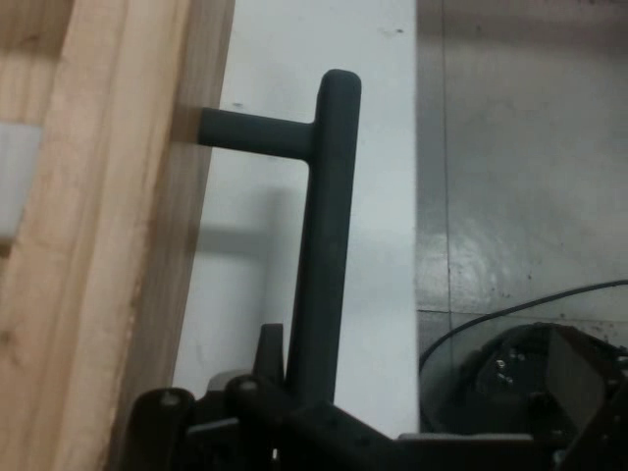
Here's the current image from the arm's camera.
What's the range from the camera to the spot at (593,89)? 1.056 m
Which one's nearer, the spot at (348,267) or the spot at (604,196)? The spot at (348,267)
From where the camera stands, is the spot at (563,67) or the spot at (428,390) closer? The spot at (428,390)
Give me the range from the camera to the spot at (408,221). 0.288 m
What's the length of the vector from the spot at (604,196) to the spot at (593,89)? 0.200 m
